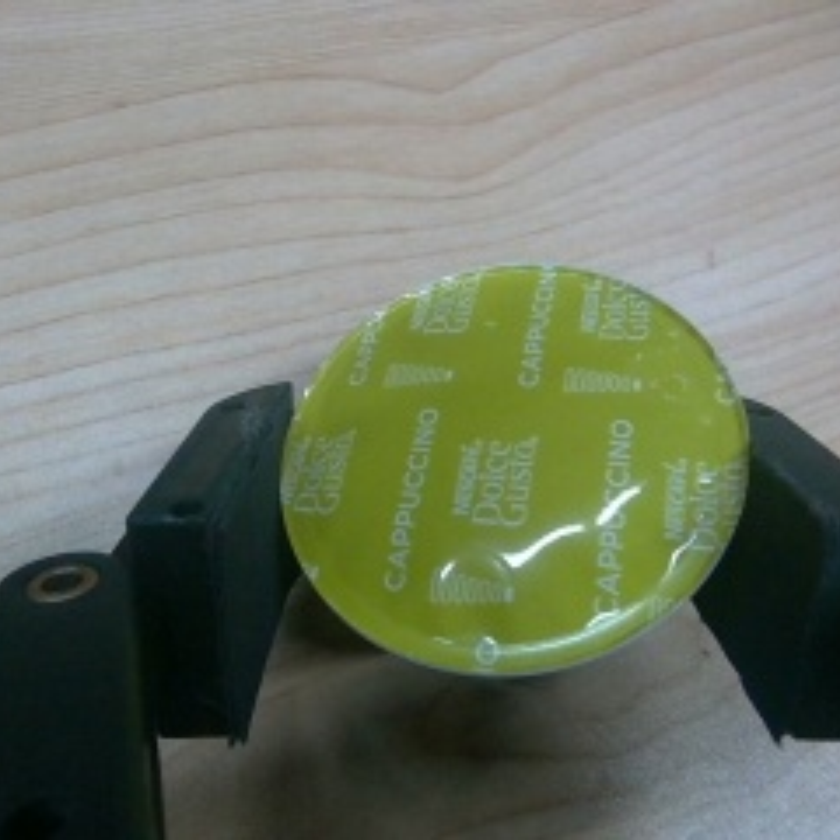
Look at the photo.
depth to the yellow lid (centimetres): 8.4
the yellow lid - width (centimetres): 5.3
